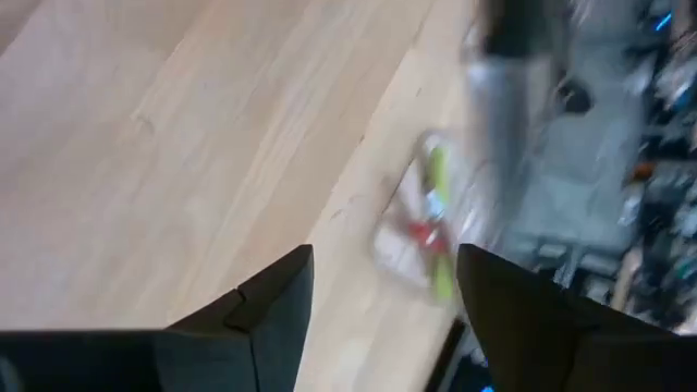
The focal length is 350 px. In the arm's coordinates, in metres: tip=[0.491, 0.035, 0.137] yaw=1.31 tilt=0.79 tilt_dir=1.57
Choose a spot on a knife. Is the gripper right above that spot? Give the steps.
Knife: at (438, 174)
Spot straight below the gripper: (207, 199)
Error right in the picture ≈ 0.223 m
Error up in the picture ≈ -0.002 m
Picture right, in the arm's axes = (cos(yaw), sin(yaw)) = (cos(1.31), sin(1.31)) = (0.258, 0.966)
Picture up, in the arm's axes = (-sin(yaw), cos(yaw)) = (-0.966, 0.258)
Move = error right × picture right + error up × picture up = 0.223 × (0.258, 0.966) + (-0.002) × (-0.966, 0.258) = (0.059, 0.215) m
Target = tip + move = (0.491, 0.035) + (0.059, 0.215) = (0.550, 0.250) m
Length of the move = √(0.059² + 0.215²) = 0.223 m
Lined up (within 0.02 m)? 0.223 ≥ 0.02, so no
